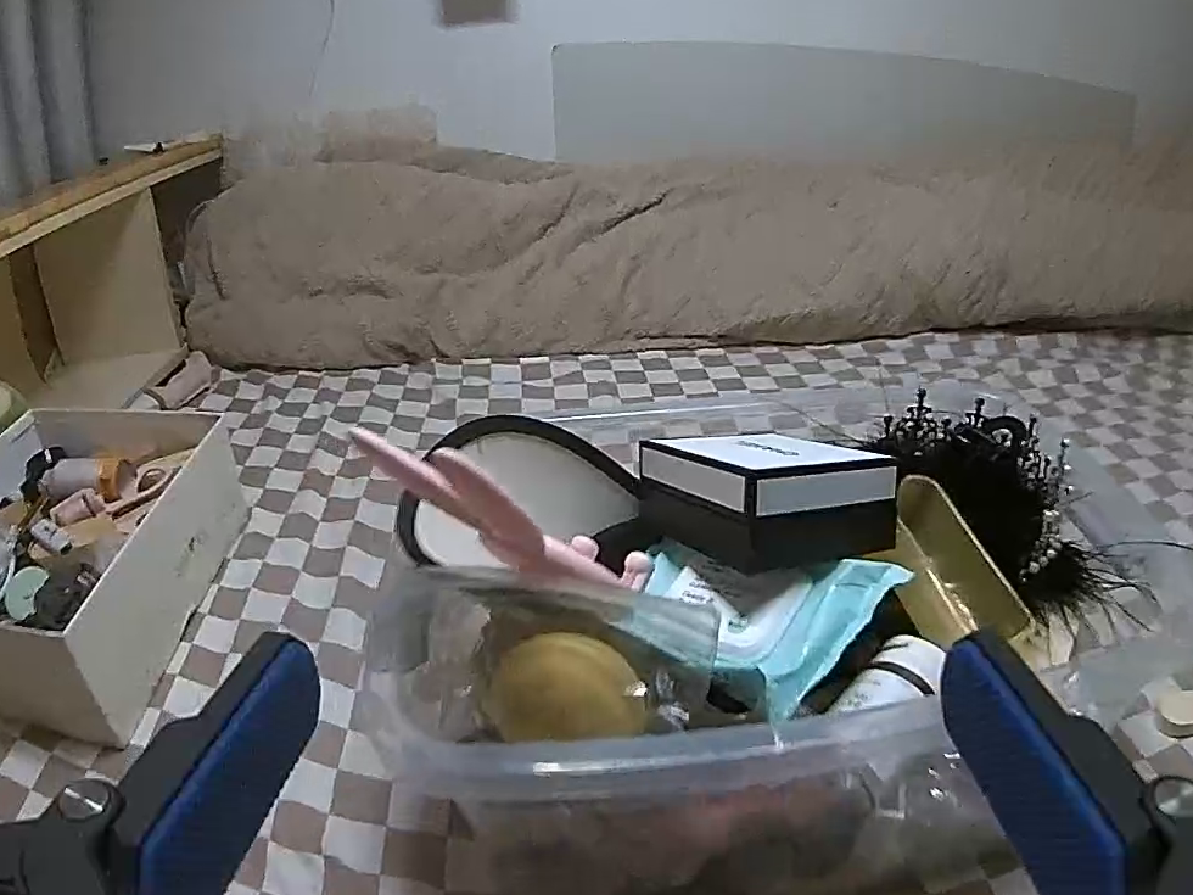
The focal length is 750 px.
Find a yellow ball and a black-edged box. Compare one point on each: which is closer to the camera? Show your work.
Yellow ball: at (559, 686), depth ~ 25.6 cm
Black-edged box: at (755, 504), depth ~ 32.8 cm
Comparison: 25.6 < 32.8
Answer: yellow ball
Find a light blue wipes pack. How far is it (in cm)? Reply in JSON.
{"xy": [789, 625], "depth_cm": 32.8}
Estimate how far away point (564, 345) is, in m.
1.00
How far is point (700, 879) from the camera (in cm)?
31.4
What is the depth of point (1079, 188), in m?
1.06
